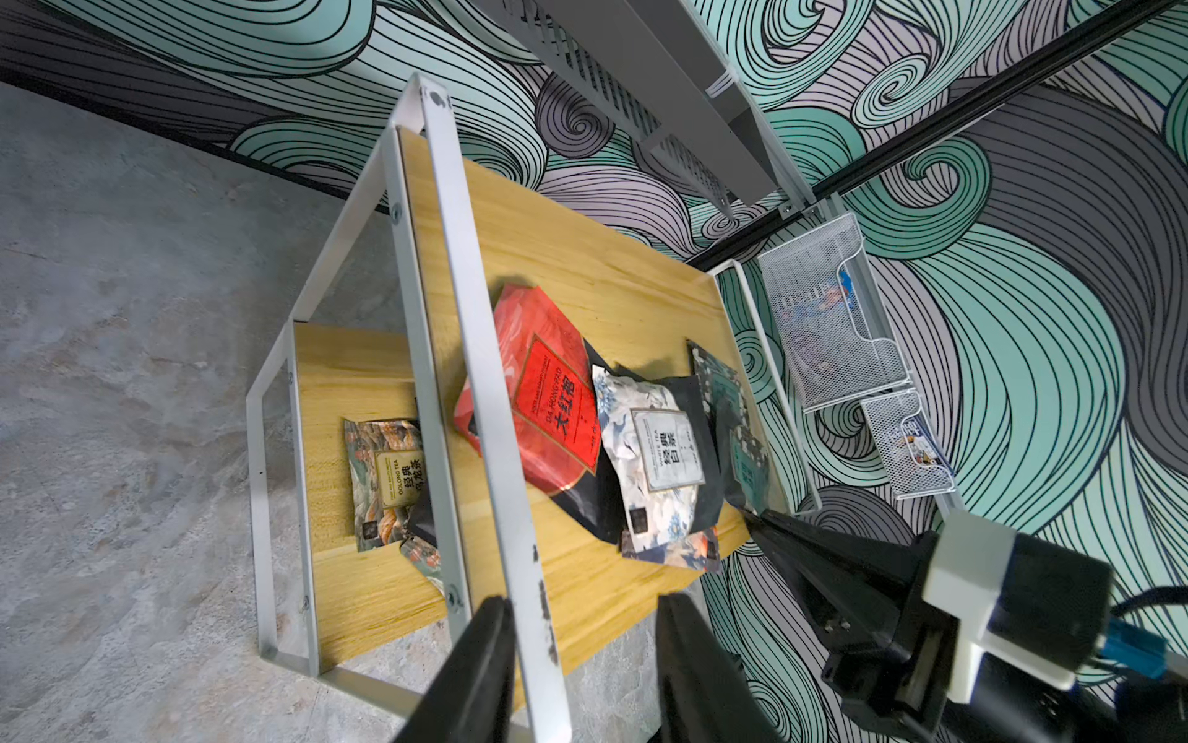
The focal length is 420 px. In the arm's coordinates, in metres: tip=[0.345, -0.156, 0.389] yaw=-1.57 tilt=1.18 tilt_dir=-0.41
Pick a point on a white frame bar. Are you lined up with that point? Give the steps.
White frame bar: at (489, 410)
Going straight down, the gripper lands at: (524, 618)
Offset right in the picture ≈ -0.019 m
Offset up in the picture ≈ 0.049 m
Picture right, in the arm's axes = (cos(yaw), sin(yaw)) = (cos(-1.57), sin(-1.57)) = (0.001, -1.000)
Picture up, in the arm's axes = (-sin(yaw), cos(yaw)) = (1.000, 0.001)
Move = offset right · picture right + offset up · picture up = -0.019 · (0.001, -1.000) + 0.049 · (1.000, 0.001) = (0.049, 0.019) m
New position = tip + move = (0.345, -0.156) + (0.049, 0.019) = (0.394, -0.137) m
Length of the move = √(0.049² + 0.019²) = 0.053 m
Lined up (within 0.02 m)? 0.053 ≥ 0.02, so no
